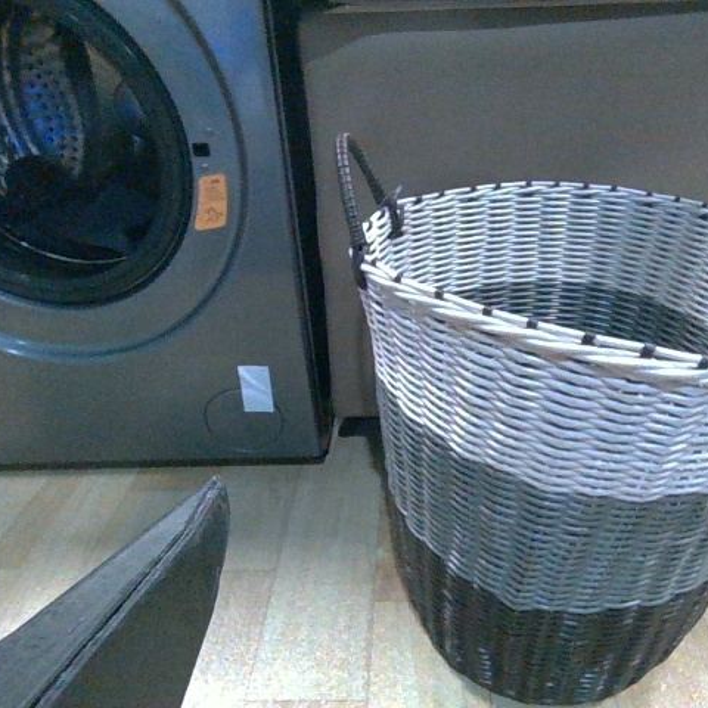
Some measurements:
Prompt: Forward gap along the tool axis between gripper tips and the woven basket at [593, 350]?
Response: Roughly 22.1 cm.

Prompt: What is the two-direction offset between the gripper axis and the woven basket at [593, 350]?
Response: You'd move 9.8 cm right and 9.4 cm down.

